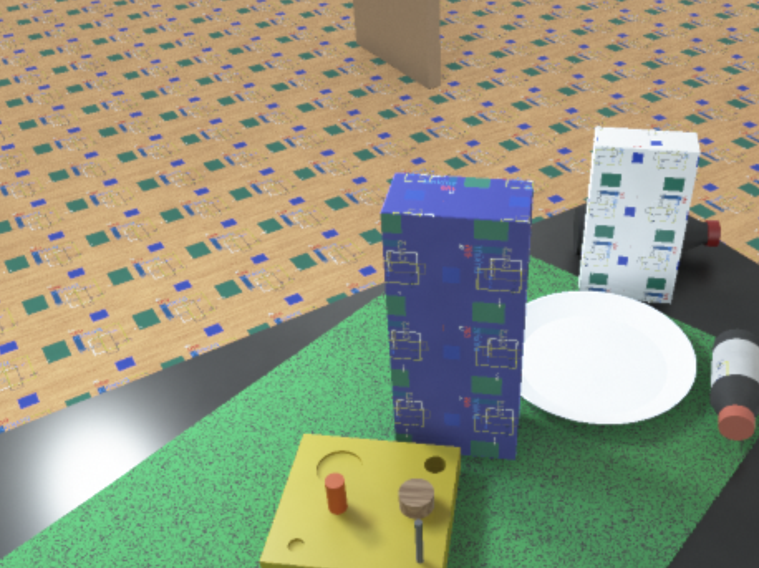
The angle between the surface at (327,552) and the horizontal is 0 degrees.
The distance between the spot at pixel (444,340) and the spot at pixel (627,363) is 10 in.
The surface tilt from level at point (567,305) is 31 degrees.
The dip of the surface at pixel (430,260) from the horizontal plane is 90 degrees.
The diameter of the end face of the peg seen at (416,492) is 1 in.
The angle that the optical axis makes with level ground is 37 degrees.
